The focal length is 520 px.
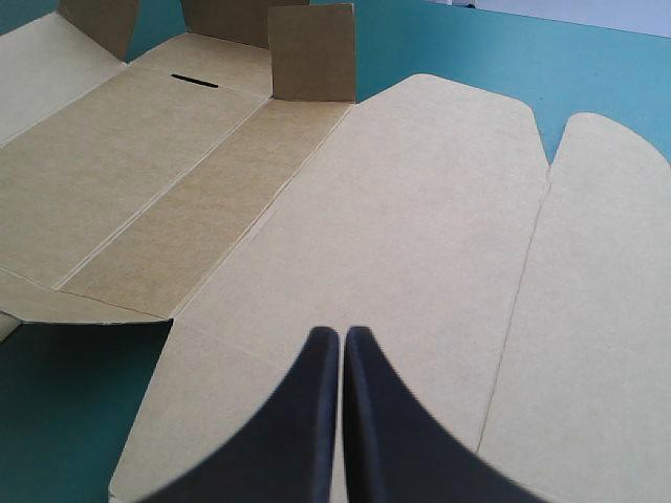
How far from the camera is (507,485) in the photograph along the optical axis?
0.06 meters

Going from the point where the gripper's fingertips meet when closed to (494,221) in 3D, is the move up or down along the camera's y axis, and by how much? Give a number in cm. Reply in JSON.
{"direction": "up", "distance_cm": 3.6}

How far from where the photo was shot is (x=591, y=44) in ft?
2.04

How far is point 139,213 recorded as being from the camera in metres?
0.40

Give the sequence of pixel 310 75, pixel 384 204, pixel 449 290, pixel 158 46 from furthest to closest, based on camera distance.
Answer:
pixel 158 46, pixel 310 75, pixel 384 204, pixel 449 290

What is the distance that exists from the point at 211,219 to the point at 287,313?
10.9cm

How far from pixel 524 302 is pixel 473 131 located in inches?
7.99

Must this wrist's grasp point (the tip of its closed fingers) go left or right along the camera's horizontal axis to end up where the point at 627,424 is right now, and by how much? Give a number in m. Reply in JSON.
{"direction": "right", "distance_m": 0.155}

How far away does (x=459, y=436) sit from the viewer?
27.4cm

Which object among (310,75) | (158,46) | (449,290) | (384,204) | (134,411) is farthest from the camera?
(158,46)

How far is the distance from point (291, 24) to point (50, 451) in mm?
384

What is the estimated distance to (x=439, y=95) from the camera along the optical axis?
21.04 inches

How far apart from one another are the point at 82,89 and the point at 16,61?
6.8 cm

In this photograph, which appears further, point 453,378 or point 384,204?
point 384,204

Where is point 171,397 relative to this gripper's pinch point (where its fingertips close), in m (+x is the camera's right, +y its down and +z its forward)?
(-0.091, 0.062, 0.166)

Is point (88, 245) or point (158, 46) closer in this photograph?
point (88, 245)

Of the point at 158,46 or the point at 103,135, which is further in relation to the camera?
the point at 158,46

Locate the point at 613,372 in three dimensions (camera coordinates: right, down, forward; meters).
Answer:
(0.162, 0.084, 0.302)

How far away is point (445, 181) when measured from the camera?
0.43 m

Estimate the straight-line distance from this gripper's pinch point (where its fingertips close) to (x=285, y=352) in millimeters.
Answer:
194

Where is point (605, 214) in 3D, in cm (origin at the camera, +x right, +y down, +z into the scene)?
(20.9, -1.0, 40.2)

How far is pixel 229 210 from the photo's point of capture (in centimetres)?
40.2

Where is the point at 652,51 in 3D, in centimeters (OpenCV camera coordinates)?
(37.1, -20.4, 60.8)

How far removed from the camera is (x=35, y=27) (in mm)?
554

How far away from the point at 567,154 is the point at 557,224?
9.9cm

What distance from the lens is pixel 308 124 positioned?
492 millimetres

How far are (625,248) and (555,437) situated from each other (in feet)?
0.55
